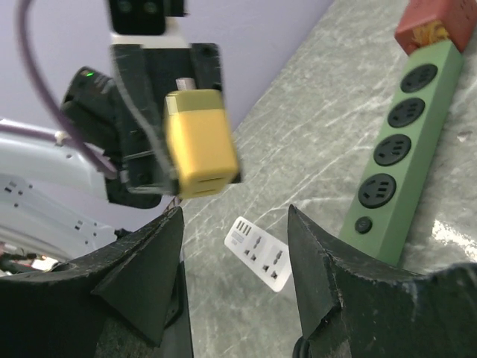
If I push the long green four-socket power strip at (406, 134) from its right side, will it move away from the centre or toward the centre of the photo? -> Toward the centre
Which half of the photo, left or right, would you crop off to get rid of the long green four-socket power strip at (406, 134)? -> Right
